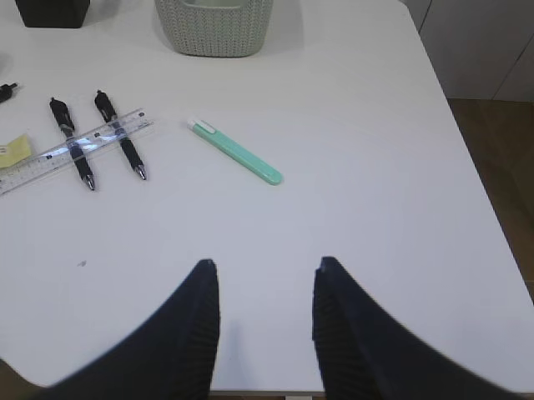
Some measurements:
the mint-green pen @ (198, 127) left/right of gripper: left
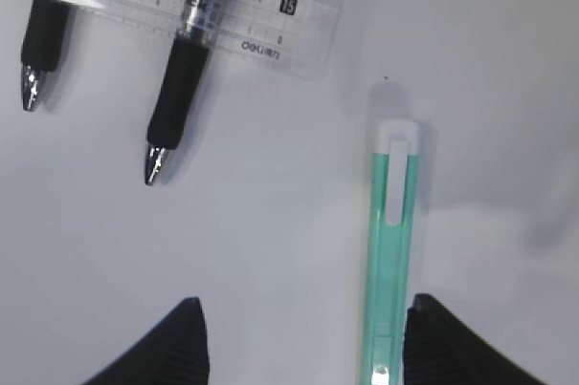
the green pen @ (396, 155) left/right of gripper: right
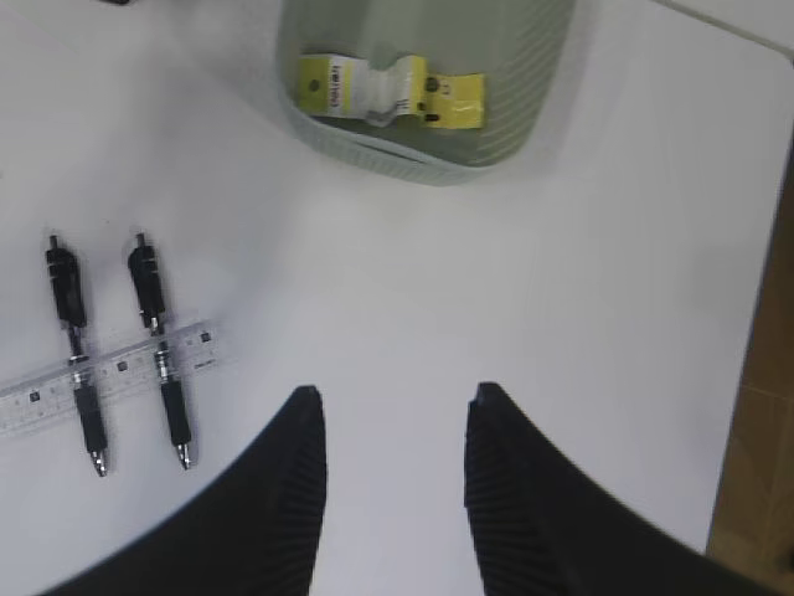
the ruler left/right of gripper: left
